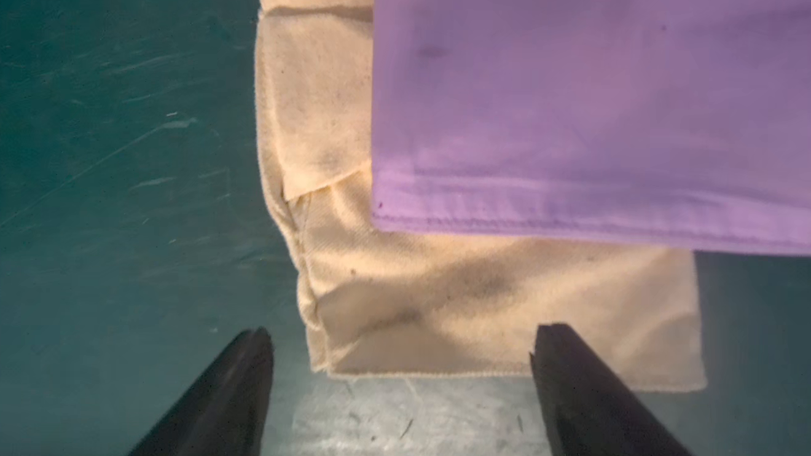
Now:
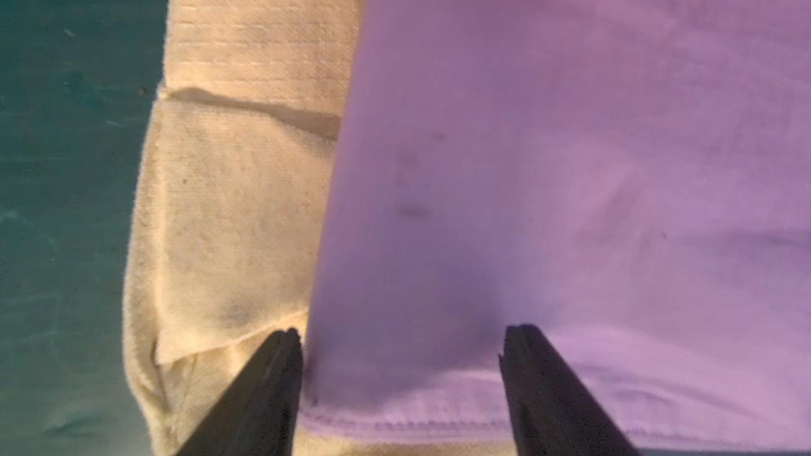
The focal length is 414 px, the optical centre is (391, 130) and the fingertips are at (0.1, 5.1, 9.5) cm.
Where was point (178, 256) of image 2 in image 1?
[285, 123]
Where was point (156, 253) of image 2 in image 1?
[273, 124]
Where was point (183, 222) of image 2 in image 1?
[285, 100]
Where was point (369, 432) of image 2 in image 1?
[423, 225]
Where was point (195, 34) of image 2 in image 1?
out of view
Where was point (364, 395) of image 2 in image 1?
[416, 198]
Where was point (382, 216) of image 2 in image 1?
[409, 59]
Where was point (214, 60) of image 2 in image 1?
out of view
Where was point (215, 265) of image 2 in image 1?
[310, 127]
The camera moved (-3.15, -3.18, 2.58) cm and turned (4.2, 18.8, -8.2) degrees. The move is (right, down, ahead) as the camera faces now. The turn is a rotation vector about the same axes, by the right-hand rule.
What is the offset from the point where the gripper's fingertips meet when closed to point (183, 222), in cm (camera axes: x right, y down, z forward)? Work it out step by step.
Match in image 1: (285, 100)
Lens distortion: small
Without the rotation = (285, 100) rotated by (-4.2, -18.8, 8.2) degrees = (126, 101)
Shift in y = 101 − 222 = -121 px
Pixels from centre = 101 − 130 = -29 px
Depth = (focal length × move down − pixels from centre × move ahead) / shift = (414 × (-3.18) − (-29) × 2.58) / (-121) = (-1316.52 − (-74.82)) / (-121) = -1241.7 / (-121) = 10.3 cm
Right of the camera ≈ -5.2 cm
Down from the camera ≈ 2.1 cm
Offset = (right, down, depth) − fingertips = (-5.2, 2.1, 10.3) − (0.1, 5.1, 9.5) = (-5.3, -3.0, 0.8) cm
Is that point where the fingertips would close? no
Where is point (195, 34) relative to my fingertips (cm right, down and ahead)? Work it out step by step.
Match in image 1: out of view, so can't triangulate
Estimated depth ≈ 11.2 cm
Right of the camera ≈ -5.3 cm
Down from the camera ≈ -2.4 cm
Offset = (right, down, depth) − fingertips = (-5.3, -2.4, 11.2) − (0.1, 5.1, 9.5) = (-5.4, -7.5, 1.7) cm
Is that point where the fingertips would close? no
